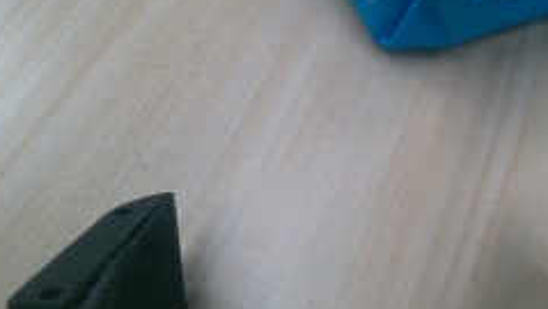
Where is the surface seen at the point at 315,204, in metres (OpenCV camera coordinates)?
(0.010, 0.012, 0.113)

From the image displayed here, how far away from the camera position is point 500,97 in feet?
0.414

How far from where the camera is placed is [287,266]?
10.6cm

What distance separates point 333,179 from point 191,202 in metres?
0.033

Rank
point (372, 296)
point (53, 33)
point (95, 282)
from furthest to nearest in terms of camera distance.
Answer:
point (53, 33) → point (372, 296) → point (95, 282)

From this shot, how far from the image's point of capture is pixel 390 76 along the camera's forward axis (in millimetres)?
133

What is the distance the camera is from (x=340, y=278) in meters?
0.103

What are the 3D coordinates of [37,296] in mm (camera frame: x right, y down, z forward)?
(-28, 17, 61)

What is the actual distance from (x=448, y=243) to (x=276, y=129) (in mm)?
50

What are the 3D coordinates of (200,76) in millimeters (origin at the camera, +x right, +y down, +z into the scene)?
(-19, -20, 137)

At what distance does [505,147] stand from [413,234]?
0.112 ft

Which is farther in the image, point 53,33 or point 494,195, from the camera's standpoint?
point 53,33

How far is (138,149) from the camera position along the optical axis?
0.125 m

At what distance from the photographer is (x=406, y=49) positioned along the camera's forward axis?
13.6cm

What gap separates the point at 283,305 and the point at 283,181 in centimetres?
3.0

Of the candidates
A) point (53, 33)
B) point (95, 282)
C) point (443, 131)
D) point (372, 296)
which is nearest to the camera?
point (95, 282)

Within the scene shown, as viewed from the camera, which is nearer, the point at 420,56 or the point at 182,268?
the point at 182,268

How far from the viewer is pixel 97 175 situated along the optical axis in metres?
0.122

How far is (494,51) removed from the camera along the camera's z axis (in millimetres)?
135

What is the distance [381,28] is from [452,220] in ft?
0.180

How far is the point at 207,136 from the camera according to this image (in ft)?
0.414

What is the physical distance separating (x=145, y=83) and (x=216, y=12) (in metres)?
0.031
